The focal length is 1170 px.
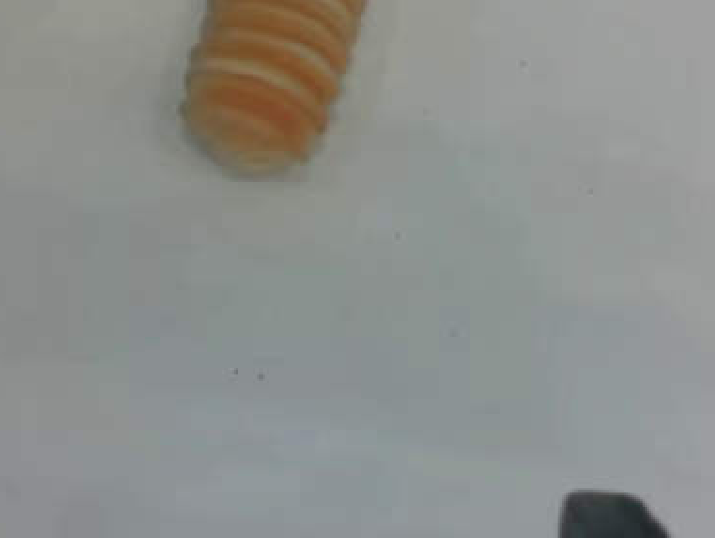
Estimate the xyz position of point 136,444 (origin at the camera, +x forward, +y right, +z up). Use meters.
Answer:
(0.428, -0.081, -0.065)

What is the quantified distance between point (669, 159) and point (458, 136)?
9.1 cm

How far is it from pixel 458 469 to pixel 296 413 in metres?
0.064

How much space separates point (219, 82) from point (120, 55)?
0.067 meters

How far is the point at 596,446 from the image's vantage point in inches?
17.93

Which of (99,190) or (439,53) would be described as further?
(439,53)

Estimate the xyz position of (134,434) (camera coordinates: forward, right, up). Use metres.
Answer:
(0.429, -0.082, -0.061)

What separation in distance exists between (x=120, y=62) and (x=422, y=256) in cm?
15.4

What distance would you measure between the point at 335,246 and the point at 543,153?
0.103 metres

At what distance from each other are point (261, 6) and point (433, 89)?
9.0cm

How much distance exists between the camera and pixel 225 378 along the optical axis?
0.445 m

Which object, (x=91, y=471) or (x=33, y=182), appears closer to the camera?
(x=91, y=471)

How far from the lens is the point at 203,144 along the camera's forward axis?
19.25 inches

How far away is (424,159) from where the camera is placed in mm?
501

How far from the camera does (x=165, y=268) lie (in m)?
0.461

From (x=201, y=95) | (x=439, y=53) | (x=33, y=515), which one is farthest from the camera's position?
(x=439, y=53)

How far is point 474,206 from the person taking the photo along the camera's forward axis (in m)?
0.495

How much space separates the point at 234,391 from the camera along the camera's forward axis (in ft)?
1.453

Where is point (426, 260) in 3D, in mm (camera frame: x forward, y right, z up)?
(480, 28, 4)

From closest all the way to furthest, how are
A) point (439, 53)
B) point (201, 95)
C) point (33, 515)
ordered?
point (33, 515), point (201, 95), point (439, 53)

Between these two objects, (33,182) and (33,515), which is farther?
(33,182)

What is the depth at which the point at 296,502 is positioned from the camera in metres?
0.428

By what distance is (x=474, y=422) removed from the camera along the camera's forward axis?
452mm
